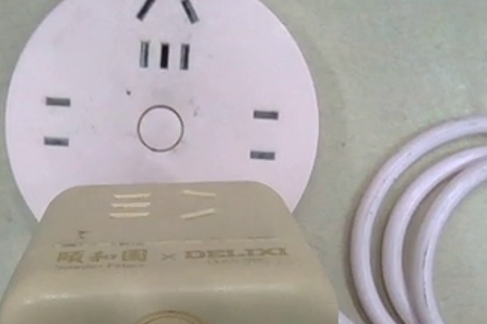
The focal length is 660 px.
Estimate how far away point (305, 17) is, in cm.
23.0
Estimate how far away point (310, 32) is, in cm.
23.0
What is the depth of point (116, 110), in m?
0.208
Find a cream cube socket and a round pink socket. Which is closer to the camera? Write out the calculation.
Cream cube socket: pixel (167, 321), depth ≈ 10.2 cm
Round pink socket: pixel (163, 95), depth ≈ 20.7 cm
Comparison: 10.2 < 20.7
Answer: cream cube socket
